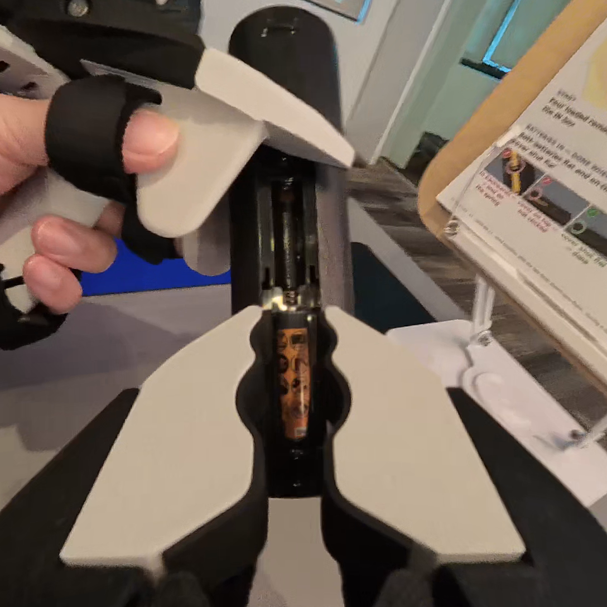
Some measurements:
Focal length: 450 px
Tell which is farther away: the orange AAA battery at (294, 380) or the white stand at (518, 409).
The white stand

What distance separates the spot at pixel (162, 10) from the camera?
About 650 mm

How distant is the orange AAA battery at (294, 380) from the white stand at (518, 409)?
About 378 mm

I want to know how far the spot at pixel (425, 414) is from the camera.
About 87 mm

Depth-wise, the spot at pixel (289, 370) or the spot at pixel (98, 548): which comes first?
The spot at pixel (98, 548)

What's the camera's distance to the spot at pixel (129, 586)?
About 57 mm

